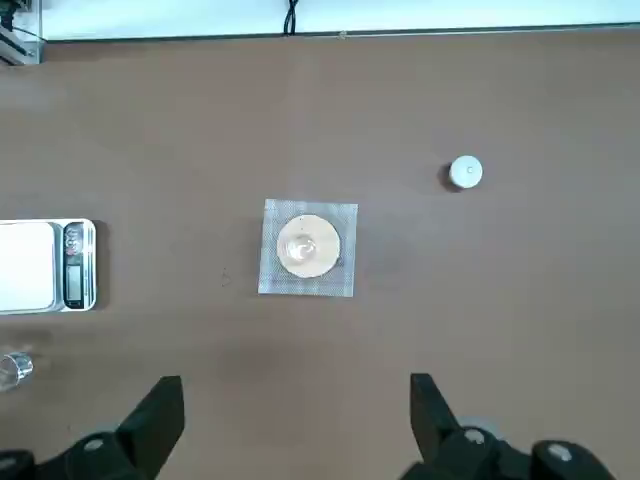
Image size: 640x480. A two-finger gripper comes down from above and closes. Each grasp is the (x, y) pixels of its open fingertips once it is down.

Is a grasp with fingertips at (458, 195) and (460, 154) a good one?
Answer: Yes

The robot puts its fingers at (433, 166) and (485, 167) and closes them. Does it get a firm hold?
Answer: Yes

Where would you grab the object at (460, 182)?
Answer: [[449, 156], [470, 193]]

